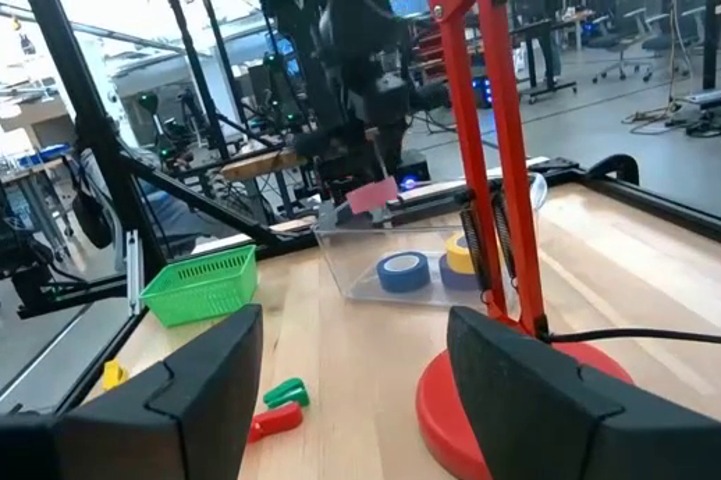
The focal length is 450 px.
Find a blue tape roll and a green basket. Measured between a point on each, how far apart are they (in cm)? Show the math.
Blue tape roll: at (404, 269), depth ≈ 49.2 cm
Green basket: at (202, 287), depth ≈ 59.8 cm
Offset across the image ≈ 24.8 cm
Depth offset = 59.8 − 49.2 = 10.6 cm
Total distance = √(offset across the image² + depth offset²) = √(24.8² + 10.6²) = 27.0 cm
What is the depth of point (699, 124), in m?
3.112
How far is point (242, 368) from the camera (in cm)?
8.5
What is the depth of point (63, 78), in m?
0.671
